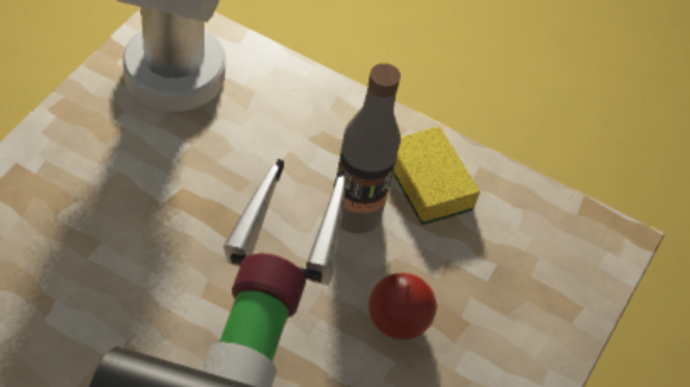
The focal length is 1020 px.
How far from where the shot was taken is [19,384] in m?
1.018

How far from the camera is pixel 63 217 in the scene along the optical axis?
3.760 feet

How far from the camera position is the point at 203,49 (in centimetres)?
125.3

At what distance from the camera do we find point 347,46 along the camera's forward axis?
2.403 metres

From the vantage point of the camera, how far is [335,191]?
1.056 m

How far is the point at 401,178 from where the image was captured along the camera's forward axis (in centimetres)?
121.2

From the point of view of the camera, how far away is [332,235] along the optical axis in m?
1.017

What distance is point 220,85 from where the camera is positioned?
4.179 ft

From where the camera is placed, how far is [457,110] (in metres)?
2.319
